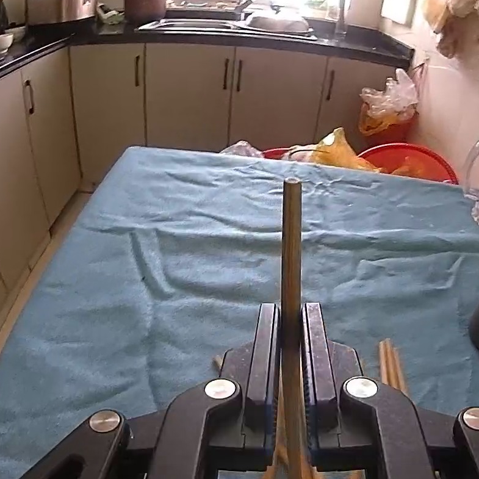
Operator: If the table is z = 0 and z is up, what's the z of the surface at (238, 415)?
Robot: It's 21.3cm up.
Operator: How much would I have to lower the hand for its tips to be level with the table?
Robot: The tips are 18.4cm up.
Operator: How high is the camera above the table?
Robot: It's 28.7cm up.
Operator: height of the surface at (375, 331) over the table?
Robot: It's 0.0cm up.
